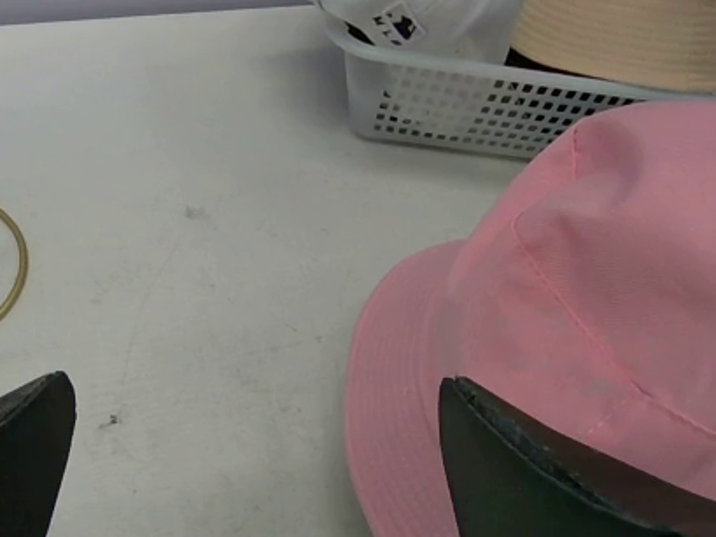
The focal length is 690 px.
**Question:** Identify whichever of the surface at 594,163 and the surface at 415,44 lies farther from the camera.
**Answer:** The surface at 415,44.

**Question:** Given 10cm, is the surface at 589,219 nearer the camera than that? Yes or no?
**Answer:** No.

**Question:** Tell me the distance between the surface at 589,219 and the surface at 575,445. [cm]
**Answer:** 13.1cm.

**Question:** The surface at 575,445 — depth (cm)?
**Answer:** 10.5cm.

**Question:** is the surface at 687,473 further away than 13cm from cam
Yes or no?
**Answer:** Yes.

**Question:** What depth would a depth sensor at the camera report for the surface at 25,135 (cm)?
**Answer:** 51.5cm.

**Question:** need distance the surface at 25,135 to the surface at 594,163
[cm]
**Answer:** 43.5cm.

